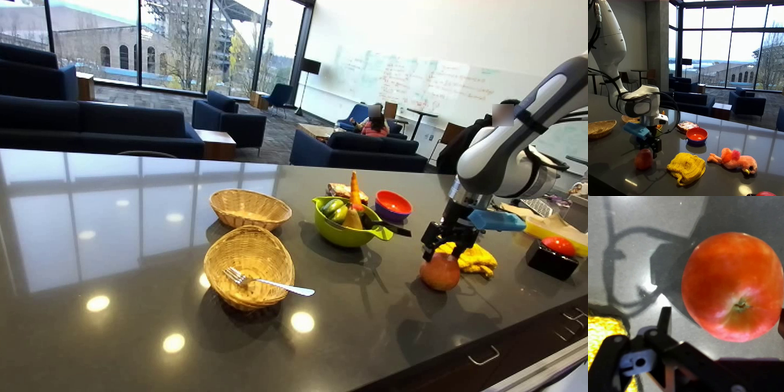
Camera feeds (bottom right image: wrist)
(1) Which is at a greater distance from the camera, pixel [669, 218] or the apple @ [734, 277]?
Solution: Pixel [669, 218], by depth.
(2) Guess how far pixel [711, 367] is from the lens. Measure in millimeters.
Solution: Roughly 82 millimeters from the viewpoint.
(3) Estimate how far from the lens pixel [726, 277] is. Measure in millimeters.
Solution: Approximately 126 millimeters.
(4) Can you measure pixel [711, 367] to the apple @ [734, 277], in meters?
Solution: It's about 0.063 meters.
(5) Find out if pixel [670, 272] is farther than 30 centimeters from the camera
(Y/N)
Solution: N.
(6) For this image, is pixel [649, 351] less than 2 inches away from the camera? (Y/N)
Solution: N.
